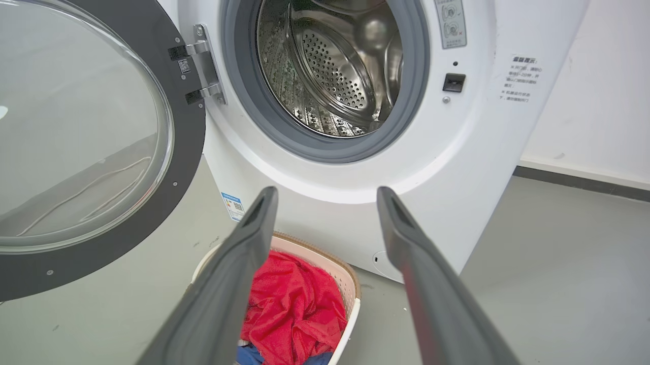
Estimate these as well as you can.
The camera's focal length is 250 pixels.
Operator: How far is the hinges @ 209,70 from me, looking through this camera? No need to be exact.
Robot: about 0.46 m
Operator: How much depth separates the surface at 269,220 from the surface at 97,306? No need to be exact.
Robot: about 0.51 m
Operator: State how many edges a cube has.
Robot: 12 edges
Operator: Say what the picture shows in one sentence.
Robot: The picture shows a gripper in front of an open white washing machine, with a basket of red and blue fabric on the floor below.
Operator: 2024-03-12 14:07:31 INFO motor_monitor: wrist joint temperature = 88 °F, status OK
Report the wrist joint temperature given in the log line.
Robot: 88 °F
Operator: Find the distance between the surface at 71,81 and the camera. No need to be exact.
Robot: about 0.33 m
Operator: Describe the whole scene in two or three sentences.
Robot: A white front-loading washing machine stands on a grey floor with its round door swung open to the left, showing an empty-looking metal drum. Below it is a light-coloured basket holding red and blue fabric. Two dark gripper fingers reach into the view from the bottom edge.
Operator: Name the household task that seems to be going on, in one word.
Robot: Laundry
